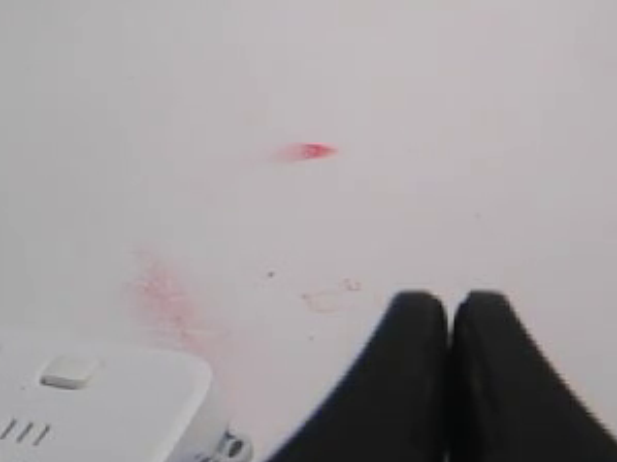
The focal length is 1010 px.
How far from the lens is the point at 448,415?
4.07 inches

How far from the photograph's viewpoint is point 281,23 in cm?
59.9

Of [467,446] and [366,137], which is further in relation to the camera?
[366,137]

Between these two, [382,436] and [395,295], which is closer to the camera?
[382,436]

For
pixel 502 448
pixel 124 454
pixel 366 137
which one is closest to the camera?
pixel 502 448

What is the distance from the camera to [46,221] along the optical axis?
0.482 meters

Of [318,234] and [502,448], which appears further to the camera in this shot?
[318,234]

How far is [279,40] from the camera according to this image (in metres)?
0.583

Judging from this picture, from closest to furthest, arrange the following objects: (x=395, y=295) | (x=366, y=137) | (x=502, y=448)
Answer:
(x=502, y=448), (x=395, y=295), (x=366, y=137)

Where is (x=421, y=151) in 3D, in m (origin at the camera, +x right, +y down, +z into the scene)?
(0.052, -0.037, 0.468)

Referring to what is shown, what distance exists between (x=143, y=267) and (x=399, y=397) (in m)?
0.357

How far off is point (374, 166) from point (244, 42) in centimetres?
16.0

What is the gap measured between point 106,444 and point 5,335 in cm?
7.4

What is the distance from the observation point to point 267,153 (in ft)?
1.616

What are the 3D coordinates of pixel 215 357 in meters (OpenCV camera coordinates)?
(-0.033, 0.046, 0.390)

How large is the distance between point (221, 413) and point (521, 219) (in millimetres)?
150

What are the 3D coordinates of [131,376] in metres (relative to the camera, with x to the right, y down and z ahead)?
(-0.056, 0.046, 0.347)

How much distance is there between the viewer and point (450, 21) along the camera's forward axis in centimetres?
56.4

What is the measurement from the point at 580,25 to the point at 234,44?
0.650 ft

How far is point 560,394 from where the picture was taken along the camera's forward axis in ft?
0.300

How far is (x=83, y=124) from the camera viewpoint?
546 millimetres

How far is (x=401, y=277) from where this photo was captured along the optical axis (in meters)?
0.404

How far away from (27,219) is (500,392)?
1.382ft
